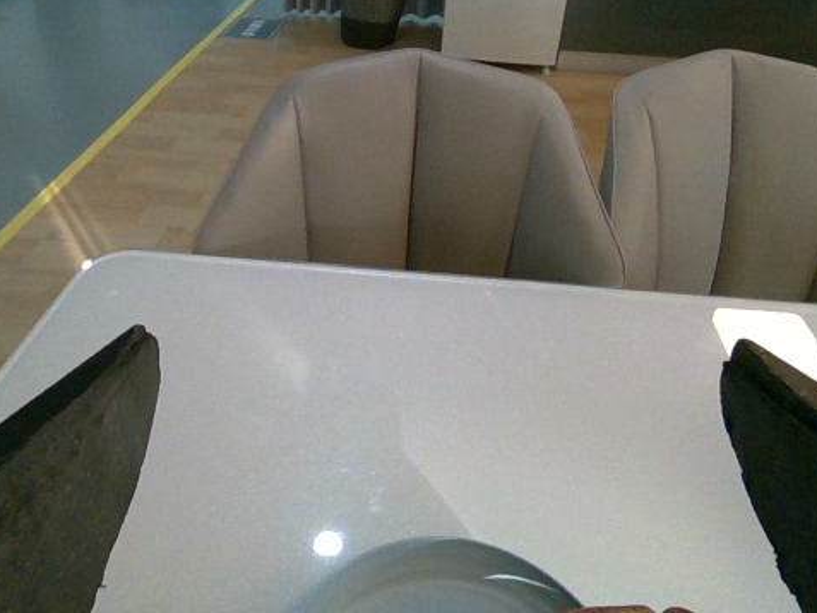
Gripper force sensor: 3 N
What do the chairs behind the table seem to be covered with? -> They seem to be covered in smooth leather or a leather-like material.
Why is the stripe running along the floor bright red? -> It isn't red; it's yellow.
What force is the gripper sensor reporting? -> The gripper force sensor reports 3 N.
What's the end-effector-frame vertical offset between the gripper's line and the spot at <427, 584>? Answer in millimetres. -> down 351
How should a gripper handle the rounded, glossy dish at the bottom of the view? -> Gently, by its rim, keeping it level.
Checking: how far is the spot at <427, 584> from my camera right now? Answer in millimetres. Leave out the unit. -> 431
